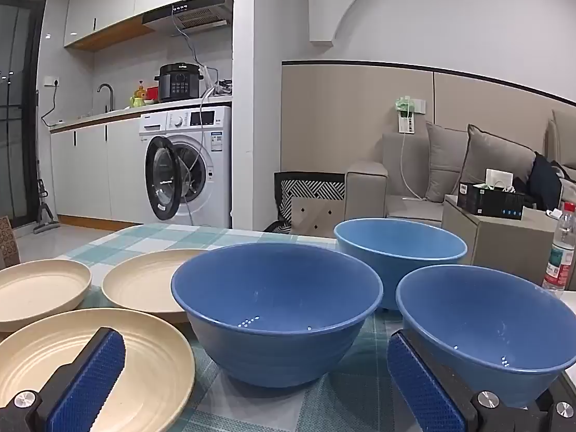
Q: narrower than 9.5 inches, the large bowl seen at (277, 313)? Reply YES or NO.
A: YES
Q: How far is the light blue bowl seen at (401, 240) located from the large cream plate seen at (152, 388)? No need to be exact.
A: Best guess: 15 inches.
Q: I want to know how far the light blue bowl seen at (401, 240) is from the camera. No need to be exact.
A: Somewhere near 17 inches.
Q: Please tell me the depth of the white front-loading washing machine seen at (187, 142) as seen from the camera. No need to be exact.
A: About 69 inches.
